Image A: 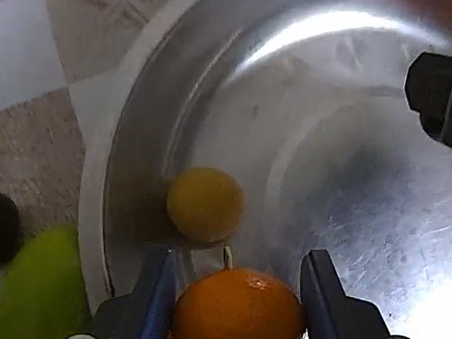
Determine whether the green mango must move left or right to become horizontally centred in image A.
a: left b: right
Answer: b
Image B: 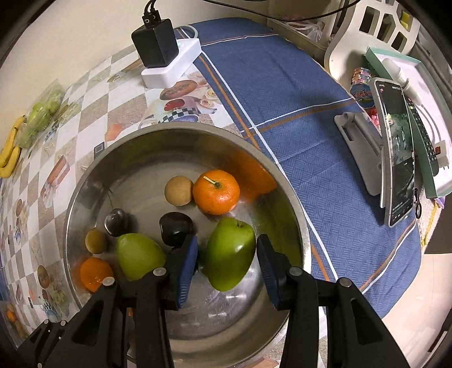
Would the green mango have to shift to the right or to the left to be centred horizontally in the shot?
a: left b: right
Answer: b
